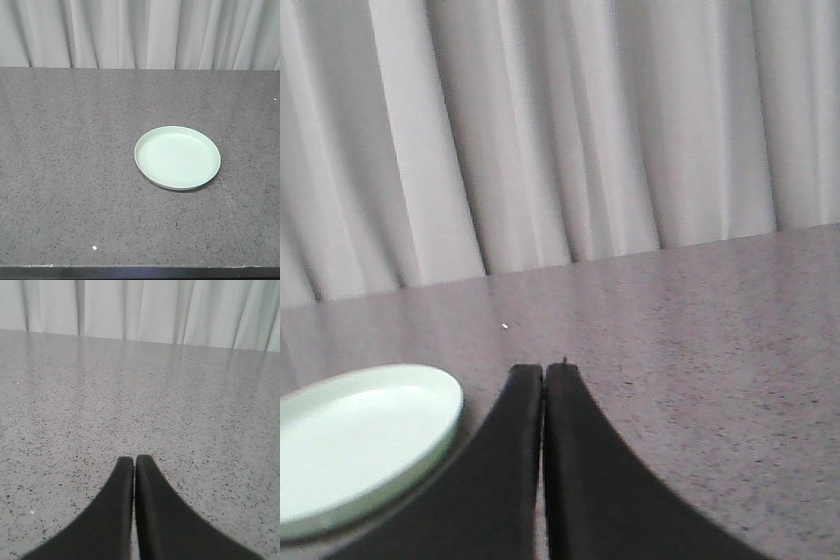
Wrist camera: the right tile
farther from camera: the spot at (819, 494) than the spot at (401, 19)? No.
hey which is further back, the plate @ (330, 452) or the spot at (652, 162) The spot at (652, 162).
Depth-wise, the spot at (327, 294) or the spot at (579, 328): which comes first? The spot at (579, 328).
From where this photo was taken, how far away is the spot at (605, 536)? 6.3 centimeters.
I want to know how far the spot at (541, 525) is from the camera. 10.7 centimeters.
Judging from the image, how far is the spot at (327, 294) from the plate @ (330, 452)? 44.8 centimeters.
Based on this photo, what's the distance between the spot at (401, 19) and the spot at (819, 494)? 67.6 centimeters.
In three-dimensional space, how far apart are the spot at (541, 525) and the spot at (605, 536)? 4.8 centimeters.
